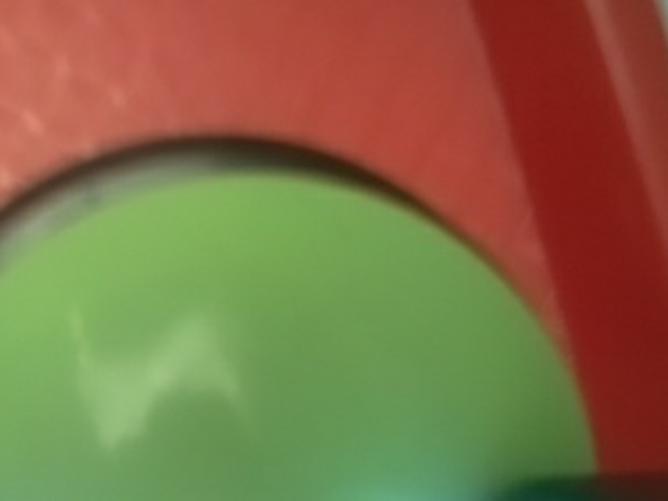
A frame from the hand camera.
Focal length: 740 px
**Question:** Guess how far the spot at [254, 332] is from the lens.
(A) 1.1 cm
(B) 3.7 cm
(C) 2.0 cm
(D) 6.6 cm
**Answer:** (D) 6.6 cm

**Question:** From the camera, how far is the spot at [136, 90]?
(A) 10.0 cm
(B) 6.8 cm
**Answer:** (A) 10.0 cm

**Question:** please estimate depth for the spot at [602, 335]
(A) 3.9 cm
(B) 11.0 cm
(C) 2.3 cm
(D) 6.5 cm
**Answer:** (B) 11.0 cm

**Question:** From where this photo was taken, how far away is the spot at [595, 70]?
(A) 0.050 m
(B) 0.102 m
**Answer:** (B) 0.102 m

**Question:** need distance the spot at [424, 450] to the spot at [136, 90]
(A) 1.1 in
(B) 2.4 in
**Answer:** (B) 2.4 in

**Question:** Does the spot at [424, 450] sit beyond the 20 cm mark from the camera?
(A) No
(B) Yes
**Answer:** (A) No

